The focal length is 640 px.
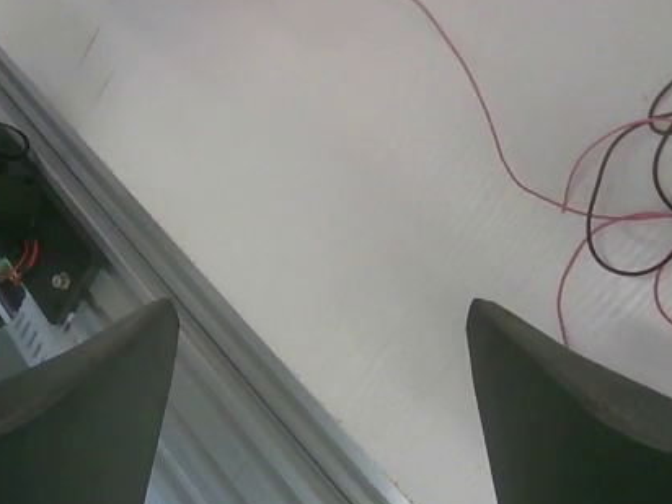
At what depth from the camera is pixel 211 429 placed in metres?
0.40

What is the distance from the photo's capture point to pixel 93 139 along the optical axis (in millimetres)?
486

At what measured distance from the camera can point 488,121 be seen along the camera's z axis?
12.82 inches

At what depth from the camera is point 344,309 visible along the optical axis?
357 mm

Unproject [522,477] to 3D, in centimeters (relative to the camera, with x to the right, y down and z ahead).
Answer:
(3.2, 3.9, 11.1)

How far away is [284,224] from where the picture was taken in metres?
0.38

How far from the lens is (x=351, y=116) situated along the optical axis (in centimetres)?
36.8

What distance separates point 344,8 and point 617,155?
0.18 meters

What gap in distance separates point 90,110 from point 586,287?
1.271 ft

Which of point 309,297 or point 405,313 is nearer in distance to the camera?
point 405,313

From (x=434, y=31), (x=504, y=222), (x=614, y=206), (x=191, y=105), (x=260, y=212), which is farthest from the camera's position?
(x=191, y=105)

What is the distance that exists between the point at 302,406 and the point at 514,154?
181 millimetres

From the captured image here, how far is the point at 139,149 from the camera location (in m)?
0.46

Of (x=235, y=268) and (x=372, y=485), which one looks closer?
(x=372, y=485)

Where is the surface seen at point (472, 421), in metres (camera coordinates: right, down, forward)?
(0.067, 0.083, 0.313)

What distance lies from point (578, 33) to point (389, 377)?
196 mm

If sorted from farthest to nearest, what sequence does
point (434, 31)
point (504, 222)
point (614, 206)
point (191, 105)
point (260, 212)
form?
point (191, 105)
point (260, 212)
point (434, 31)
point (504, 222)
point (614, 206)

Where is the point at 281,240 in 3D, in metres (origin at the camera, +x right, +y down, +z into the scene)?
(-0.033, -0.007, 0.384)

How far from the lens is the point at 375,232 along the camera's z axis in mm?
352

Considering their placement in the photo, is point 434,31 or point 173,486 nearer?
point 434,31

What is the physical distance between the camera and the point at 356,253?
1.170ft

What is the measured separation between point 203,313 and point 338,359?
0.10 metres

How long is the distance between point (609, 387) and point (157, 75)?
0.43 meters
